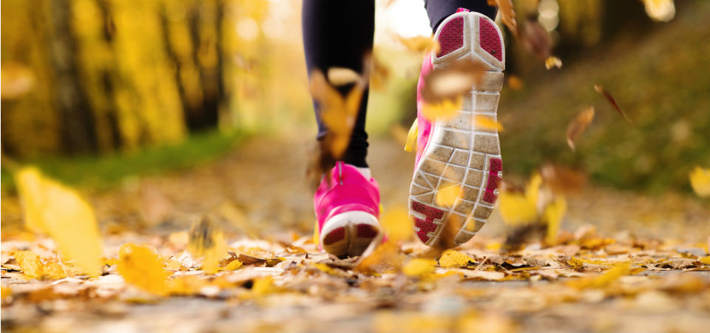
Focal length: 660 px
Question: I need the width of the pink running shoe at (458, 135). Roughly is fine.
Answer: 4 inches

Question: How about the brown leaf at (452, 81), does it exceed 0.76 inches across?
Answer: yes

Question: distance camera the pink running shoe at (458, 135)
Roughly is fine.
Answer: 28 inches

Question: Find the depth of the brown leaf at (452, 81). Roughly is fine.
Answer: 27 inches

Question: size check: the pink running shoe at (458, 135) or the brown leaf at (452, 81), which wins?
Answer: the pink running shoe

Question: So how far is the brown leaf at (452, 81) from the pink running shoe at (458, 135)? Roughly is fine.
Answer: 3 inches

